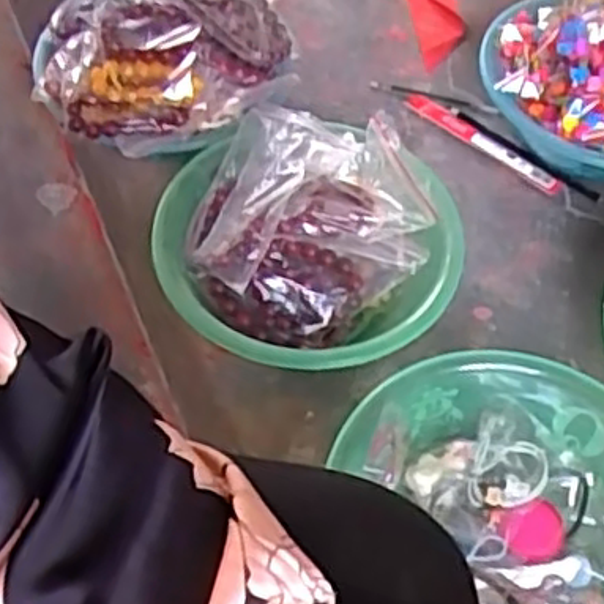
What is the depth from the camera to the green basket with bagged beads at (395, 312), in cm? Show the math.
Edges: (149, 249), (465, 249)
Physical size across the view ≈ 25.1 cm
Size in the image = 465 − 149 = 316 px
Focal length ≈ 940 px
Distance = focal length × physical size ÷ size in the image = 940 × 25.1 ÷ 316 = 74.7 cm
